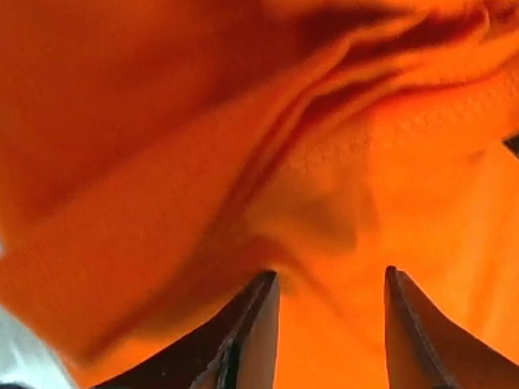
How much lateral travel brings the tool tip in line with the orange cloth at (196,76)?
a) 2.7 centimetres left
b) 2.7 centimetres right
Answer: a
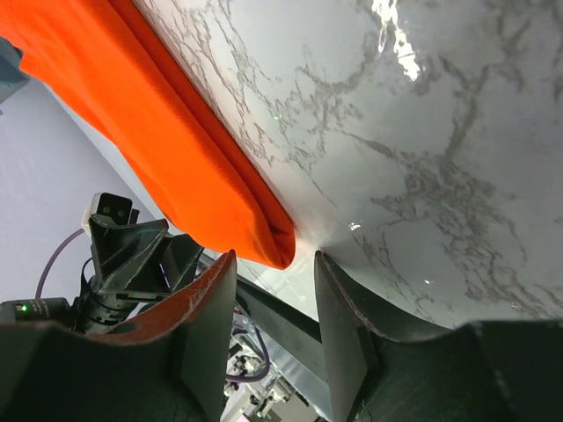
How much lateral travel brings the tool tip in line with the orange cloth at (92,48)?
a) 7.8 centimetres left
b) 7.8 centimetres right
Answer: a
